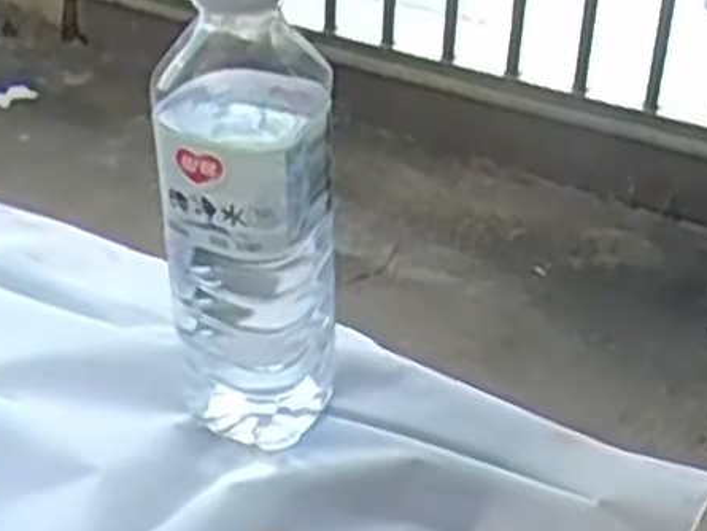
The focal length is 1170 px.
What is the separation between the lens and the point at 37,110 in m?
2.090

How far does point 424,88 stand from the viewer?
1924mm

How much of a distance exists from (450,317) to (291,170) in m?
1.128

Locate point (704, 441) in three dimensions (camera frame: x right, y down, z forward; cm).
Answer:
(40.8, 20.4, 134.4)

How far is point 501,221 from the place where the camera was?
179.4cm

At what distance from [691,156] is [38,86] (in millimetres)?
1199

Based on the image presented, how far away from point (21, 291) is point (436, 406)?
21.9cm

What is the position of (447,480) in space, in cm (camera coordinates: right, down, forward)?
(3.8, 8.8, 47.8)

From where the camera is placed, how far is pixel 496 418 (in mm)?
515

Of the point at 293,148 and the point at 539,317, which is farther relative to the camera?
the point at 539,317

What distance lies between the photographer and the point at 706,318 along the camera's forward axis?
1.521 m

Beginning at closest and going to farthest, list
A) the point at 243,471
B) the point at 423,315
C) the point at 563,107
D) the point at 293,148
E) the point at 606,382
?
1. the point at 293,148
2. the point at 243,471
3. the point at 606,382
4. the point at 423,315
5. the point at 563,107

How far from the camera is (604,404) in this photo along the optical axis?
1.381 m

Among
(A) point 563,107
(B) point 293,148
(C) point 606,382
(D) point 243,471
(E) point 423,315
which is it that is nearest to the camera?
(B) point 293,148

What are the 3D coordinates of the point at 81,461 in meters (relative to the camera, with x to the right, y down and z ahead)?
(-0.108, 0.078, 0.473)

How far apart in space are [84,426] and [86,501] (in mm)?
46

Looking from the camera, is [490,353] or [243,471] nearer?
[243,471]

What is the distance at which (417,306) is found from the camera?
1584mm

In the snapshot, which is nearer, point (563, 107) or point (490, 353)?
point (490, 353)

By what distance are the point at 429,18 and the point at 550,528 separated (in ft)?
6.384

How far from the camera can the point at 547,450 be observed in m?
0.493

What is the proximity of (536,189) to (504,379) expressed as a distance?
19.37 inches

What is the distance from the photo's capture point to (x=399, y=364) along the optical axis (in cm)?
54.6
